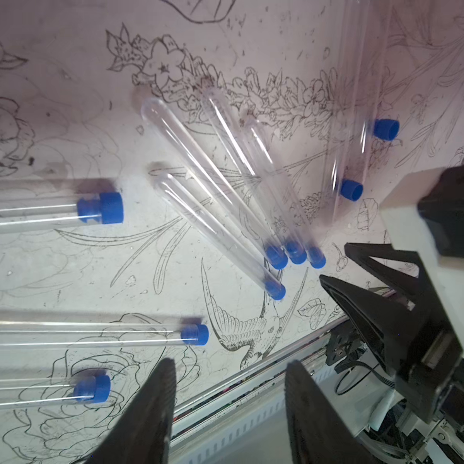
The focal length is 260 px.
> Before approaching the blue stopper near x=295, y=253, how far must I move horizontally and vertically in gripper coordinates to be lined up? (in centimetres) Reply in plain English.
Move the gripper 5.7cm right and 3.7cm down.
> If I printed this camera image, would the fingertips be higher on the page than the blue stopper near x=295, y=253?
No.
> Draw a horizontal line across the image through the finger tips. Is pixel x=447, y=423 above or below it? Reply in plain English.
In the image, pixel x=447, y=423 is below the finger tips.
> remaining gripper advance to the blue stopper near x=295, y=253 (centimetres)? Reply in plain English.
I'd say 13.6cm.
